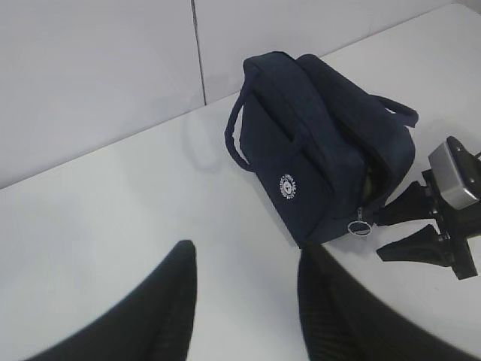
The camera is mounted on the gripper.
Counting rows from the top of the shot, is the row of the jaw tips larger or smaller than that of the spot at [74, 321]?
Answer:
The row number is smaller for the jaw tips.
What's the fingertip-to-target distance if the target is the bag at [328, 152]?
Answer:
The gap from the gripper tips to the bag at [328, 152] is around 29.0 centimetres.
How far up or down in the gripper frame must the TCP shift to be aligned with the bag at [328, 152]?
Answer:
In the gripper's own frame, the vertical correction needed to align with the bag at [328, 152] is 4.9 centimetres down.
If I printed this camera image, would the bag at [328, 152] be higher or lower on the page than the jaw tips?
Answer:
The bag at [328, 152] is higher in the camera image.
